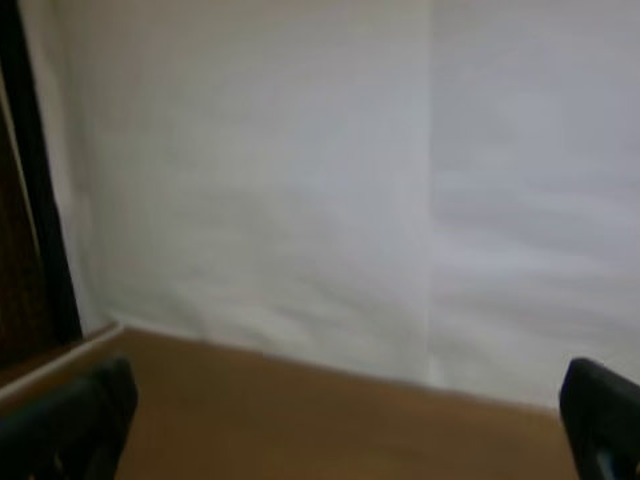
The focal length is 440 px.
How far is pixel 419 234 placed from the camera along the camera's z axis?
2.235 ft

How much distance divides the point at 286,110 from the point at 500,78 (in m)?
0.343

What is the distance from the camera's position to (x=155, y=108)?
885 mm

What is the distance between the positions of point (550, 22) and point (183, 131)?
649mm

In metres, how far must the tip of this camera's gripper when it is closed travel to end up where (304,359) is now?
0.779

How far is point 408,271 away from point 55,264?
81.6cm

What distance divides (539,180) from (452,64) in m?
0.199

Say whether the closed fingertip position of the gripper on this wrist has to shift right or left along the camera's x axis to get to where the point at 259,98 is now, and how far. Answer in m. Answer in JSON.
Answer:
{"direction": "left", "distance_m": 0.109}

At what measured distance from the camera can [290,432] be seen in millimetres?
641

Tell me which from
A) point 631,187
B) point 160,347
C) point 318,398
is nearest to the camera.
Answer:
point 631,187

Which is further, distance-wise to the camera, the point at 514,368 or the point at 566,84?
the point at 514,368

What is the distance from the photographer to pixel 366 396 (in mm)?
710

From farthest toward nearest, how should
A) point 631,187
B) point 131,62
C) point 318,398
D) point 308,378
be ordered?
point 131,62, point 308,378, point 318,398, point 631,187

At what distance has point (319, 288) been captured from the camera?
0.801 meters

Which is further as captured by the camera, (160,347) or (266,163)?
(160,347)

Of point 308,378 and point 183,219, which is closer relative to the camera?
point 308,378

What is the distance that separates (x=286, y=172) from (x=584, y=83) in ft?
1.531

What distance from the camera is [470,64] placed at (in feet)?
1.908

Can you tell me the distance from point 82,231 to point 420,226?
850 mm

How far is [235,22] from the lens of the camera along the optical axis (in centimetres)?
74.0

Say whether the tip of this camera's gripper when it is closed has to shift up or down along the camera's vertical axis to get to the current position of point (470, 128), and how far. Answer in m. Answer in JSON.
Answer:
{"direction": "up", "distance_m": 0.188}

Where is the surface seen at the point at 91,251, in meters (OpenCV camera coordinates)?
(-0.562, 0.028, 1.108)

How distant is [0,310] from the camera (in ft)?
3.106

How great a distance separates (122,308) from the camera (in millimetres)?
1100

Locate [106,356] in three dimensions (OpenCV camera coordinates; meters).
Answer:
(-0.441, 0.242, 0.925)

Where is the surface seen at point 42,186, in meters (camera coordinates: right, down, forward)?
(-0.602, -0.117, 0.982)

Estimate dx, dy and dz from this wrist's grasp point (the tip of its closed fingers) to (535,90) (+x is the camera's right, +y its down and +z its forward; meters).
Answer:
(0.274, -0.227, 0.452)
